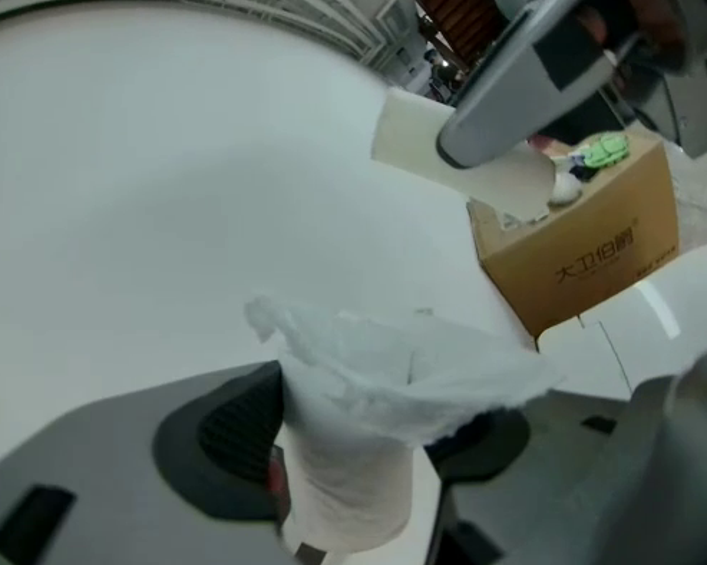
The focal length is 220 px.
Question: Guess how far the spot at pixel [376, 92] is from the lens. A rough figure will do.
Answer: The scene depth at the spot at pixel [376, 92] is 127 centimetres.

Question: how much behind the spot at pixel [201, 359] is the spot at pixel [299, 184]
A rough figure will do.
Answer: Relative to the spot at pixel [201, 359], the spot at pixel [299, 184] is further back by 16 centimetres.

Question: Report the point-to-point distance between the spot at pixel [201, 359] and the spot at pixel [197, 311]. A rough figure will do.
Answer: The distance separating the spot at pixel [201, 359] and the spot at pixel [197, 311] is roughly 4 centimetres.

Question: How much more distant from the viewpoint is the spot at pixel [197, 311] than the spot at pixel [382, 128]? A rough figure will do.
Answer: The spot at pixel [197, 311] sits deeper in the scene than the spot at pixel [382, 128], by 8 centimetres.

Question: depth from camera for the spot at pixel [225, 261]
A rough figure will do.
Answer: The estimated depth of the spot at pixel [225, 261] from the camera is 21 centimetres.

